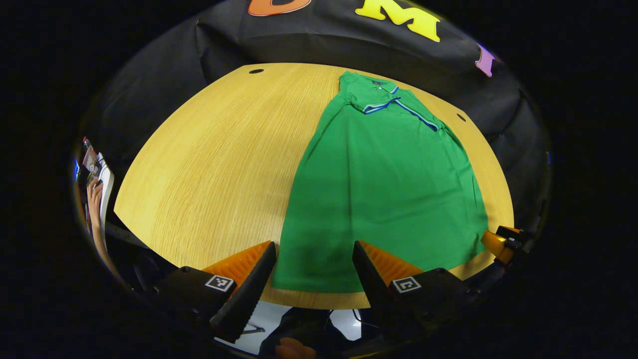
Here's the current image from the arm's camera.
Please compute the straight-line distance between the green shirt @ (384, 184) and the point at (329, 109). Give it in inches. Round it. Just the number.
7
What's the range from the camera to the green shirt @ (384, 184) (inches)? Round it. Just the number.
8
Compare the point at (357, 180) with the point at (260, 245): which one is closer to the camera?
point at (260, 245)
What is the Euclidean distance between the point at (404, 234) and the point at (310, 194) (inches)? Round it. Just the number.
5
Is the point at (310, 194) nearer than 3.4 inches to the camera or not? Answer yes or no.
No
